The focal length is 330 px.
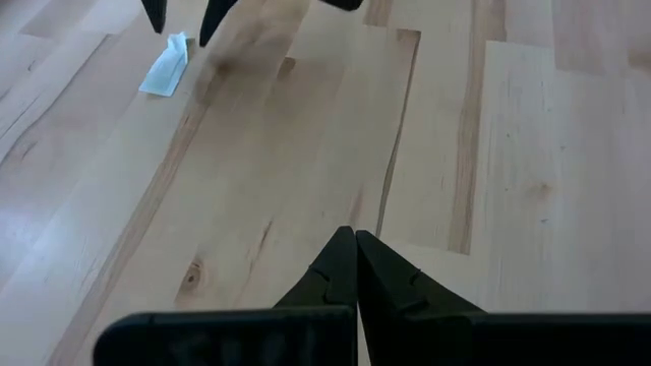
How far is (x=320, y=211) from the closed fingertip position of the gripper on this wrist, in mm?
64

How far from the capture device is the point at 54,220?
0.178m

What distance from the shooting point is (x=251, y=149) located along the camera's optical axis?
0.192 m

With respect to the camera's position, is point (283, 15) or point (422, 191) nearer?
point (422, 191)

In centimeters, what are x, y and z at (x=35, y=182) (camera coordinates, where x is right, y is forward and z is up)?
(-17.1, 19.0, 0.2)

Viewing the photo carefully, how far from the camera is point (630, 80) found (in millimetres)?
200

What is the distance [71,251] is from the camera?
0.169 meters

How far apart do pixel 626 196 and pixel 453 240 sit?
93 millimetres

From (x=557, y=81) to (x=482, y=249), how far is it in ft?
0.414

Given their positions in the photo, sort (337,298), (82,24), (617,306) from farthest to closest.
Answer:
(82,24), (617,306), (337,298)

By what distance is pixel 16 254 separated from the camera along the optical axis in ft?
0.558

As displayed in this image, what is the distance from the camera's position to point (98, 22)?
0.257 meters

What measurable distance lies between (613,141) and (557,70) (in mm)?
57

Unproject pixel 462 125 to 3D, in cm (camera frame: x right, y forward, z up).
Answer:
(7.8, 19.2, 3.5)

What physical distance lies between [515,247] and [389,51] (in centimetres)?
14.7

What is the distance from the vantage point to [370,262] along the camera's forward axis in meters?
0.081

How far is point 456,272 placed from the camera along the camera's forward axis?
0.153m

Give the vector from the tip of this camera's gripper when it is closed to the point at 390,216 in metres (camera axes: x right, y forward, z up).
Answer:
(0.021, 0.059, 0.004)

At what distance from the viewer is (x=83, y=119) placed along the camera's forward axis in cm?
21.1

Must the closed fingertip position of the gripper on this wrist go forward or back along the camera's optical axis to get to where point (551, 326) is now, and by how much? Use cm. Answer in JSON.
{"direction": "back", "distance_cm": 7.4}

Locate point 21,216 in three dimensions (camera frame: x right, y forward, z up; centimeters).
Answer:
(-17.0, 18.0, -1.7)

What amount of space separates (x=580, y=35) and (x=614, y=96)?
5.5cm

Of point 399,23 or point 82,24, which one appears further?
point 82,24

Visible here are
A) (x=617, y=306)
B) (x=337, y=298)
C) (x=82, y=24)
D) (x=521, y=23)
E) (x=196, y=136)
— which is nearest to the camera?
(x=337, y=298)

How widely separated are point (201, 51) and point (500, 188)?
21.5 centimetres

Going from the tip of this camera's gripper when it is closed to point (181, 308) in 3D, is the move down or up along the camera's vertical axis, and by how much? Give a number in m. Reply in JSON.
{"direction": "down", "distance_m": 0.038}

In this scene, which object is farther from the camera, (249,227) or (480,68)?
(480,68)
